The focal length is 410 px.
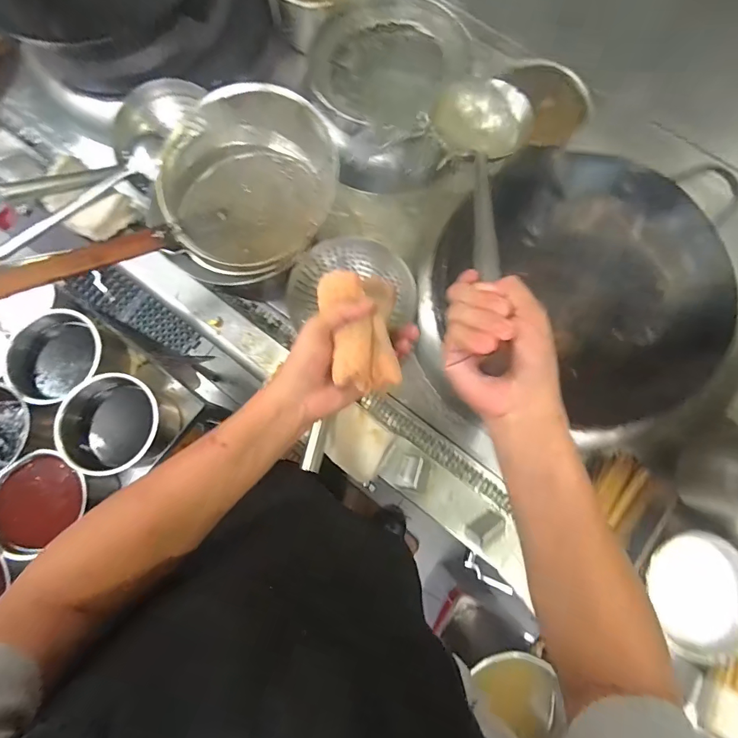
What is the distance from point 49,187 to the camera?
786 mm

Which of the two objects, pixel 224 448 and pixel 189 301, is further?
pixel 189 301

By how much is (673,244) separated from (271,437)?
71.1 centimetres

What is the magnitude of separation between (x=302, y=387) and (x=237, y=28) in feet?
2.98

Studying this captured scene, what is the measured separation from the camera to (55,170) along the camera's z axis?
2.555 feet

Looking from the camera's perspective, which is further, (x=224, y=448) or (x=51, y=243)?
(x=51, y=243)

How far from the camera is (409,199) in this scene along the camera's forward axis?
0.89 metres

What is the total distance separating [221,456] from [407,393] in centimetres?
48.9

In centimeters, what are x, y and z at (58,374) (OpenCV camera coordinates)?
(-53.4, 1.0, 71.1)

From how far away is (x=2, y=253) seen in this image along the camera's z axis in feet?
2.53

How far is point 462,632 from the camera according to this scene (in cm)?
104.6

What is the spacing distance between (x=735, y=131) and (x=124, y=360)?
149.3 centimetres

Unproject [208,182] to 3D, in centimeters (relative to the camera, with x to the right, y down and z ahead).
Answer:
(-27.5, -31.9, 70.7)

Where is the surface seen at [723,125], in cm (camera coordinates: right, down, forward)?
(88.0, -60.5, 102.7)

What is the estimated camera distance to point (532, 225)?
2.386 feet

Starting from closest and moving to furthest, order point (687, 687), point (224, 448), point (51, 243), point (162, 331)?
1. point (224, 448)
2. point (687, 687)
3. point (51, 243)
4. point (162, 331)

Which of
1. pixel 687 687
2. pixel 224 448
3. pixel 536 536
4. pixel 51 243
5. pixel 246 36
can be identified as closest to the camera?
pixel 536 536

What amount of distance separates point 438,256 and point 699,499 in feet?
1.96

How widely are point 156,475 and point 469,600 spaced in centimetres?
98.8

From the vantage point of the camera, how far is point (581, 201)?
2.350 feet

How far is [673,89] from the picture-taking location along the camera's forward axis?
3.471 ft

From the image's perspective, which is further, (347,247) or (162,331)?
(162,331)

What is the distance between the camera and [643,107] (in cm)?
110.9
